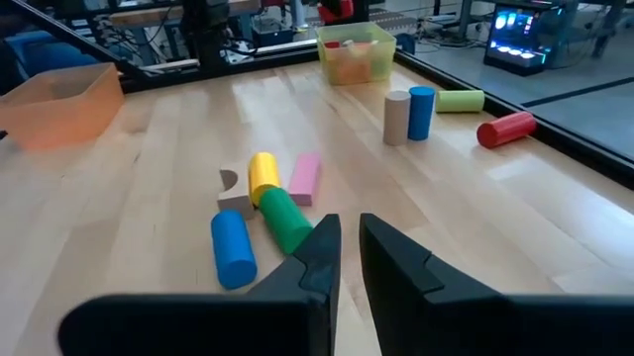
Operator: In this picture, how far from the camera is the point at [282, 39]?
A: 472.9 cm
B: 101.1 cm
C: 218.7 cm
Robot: C
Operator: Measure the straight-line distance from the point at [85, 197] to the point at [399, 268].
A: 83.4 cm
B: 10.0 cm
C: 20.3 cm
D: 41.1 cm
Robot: D
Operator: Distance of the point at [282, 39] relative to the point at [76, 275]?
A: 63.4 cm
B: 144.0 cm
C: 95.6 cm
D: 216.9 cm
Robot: D
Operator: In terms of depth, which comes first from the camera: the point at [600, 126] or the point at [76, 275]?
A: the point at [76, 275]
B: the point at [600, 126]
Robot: A
